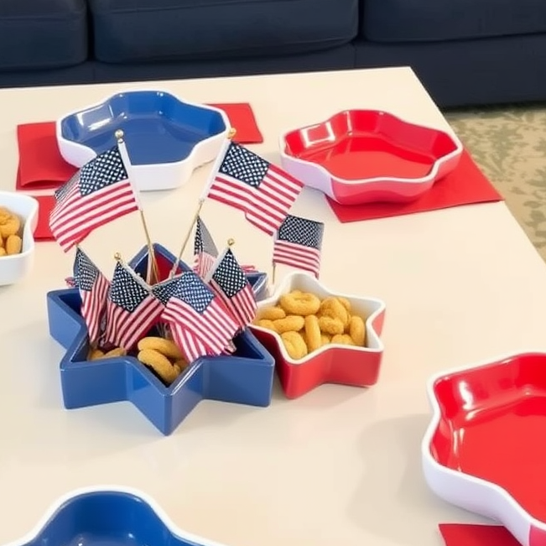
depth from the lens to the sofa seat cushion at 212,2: 4.12 meters
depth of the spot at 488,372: 2.70 meters
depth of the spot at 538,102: 4.49 meters
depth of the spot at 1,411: 2.71 meters
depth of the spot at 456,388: 2.69 meters
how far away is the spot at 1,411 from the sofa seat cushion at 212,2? 1.67 meters
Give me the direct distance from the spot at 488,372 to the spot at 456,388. 0.06 meters
